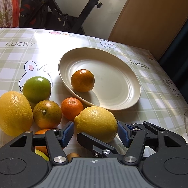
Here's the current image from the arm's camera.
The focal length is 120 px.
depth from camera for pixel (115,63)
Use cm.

32.1 centimeters

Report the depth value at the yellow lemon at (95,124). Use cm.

14.8 centimeters

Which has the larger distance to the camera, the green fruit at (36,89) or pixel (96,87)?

Pixel (96,87)

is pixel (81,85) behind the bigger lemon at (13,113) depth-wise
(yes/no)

Yes

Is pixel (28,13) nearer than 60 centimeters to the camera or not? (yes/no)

No

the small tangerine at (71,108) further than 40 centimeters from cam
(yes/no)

No

